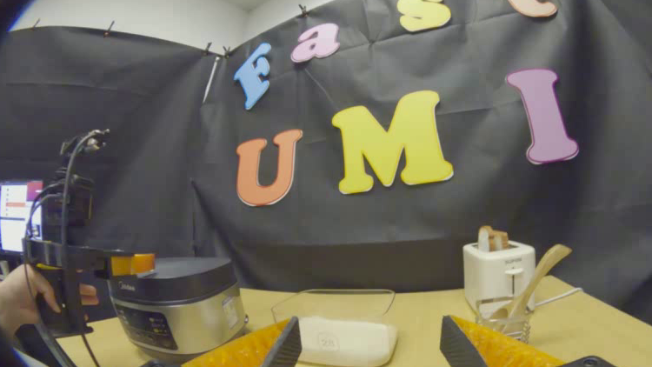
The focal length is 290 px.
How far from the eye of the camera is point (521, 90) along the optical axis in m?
0.632

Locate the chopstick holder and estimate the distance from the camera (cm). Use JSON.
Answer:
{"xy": [506, 323], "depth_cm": 28.0}

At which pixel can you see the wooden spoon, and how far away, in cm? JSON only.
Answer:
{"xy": [541, 271], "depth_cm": 29.1}

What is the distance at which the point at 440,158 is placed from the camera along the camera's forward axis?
750mm

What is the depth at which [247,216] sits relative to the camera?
3.572 feet

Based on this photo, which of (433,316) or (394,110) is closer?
(433,316)

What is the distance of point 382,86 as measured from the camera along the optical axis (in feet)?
2.911

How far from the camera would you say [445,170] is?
2.422ft

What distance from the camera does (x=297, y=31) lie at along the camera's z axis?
1.167 m

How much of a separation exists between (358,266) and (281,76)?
2.979ft

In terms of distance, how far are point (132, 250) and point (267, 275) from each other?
60.3 centimetres

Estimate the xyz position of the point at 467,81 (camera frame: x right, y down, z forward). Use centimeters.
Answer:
(40.6, -36.3, 73.8)

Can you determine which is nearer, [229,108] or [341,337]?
[341,337]

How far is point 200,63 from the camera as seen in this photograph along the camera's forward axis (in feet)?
4.483

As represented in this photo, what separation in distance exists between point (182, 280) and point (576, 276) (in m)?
0.941

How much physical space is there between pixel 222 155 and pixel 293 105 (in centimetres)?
40.4

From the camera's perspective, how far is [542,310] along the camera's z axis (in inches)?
16.20

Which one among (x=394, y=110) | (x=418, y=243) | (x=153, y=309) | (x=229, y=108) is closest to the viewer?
(x=153, y=309)

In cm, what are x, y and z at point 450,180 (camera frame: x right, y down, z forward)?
(33.7, -1.7, 72.8)
